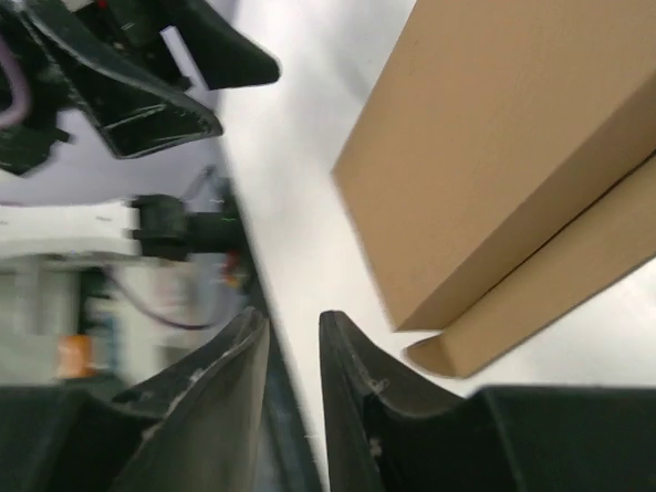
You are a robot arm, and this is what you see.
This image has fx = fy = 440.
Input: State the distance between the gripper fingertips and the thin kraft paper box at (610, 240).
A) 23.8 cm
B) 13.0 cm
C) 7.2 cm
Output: B
